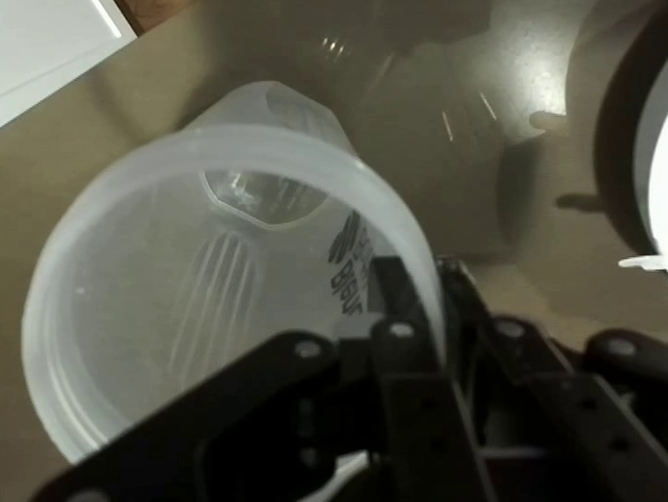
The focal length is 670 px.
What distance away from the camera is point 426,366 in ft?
0.385

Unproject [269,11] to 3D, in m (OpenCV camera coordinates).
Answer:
(-0.030, -0.110, 0.306)

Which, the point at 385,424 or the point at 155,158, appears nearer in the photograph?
the point at 385,424

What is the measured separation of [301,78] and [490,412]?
0.225 m

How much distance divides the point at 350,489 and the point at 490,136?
0.261 metres

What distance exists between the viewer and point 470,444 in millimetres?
91

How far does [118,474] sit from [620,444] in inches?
2.63

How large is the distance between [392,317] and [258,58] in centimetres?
21.4

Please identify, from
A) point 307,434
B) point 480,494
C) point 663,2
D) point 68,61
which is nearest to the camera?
point 480,494

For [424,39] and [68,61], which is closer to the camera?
[424,39]

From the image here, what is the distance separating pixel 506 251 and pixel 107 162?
0.213 metres

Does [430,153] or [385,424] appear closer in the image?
[385,424]

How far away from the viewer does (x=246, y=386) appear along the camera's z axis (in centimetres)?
10.9

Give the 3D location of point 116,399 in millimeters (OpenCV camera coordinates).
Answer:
(-61, 42, 186)

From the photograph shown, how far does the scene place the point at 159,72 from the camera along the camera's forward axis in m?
0.322

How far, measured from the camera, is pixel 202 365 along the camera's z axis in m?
0.217

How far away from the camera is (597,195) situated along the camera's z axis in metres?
0.336

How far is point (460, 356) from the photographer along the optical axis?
14.6cm

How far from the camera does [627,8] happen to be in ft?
0.974

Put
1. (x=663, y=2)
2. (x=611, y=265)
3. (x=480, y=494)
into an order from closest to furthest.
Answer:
(x=480, y=494), (x=663, y=2), (x=611, y=265)

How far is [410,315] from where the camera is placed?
137 mm

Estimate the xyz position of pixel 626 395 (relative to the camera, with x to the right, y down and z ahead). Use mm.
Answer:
(50, 25, 118)
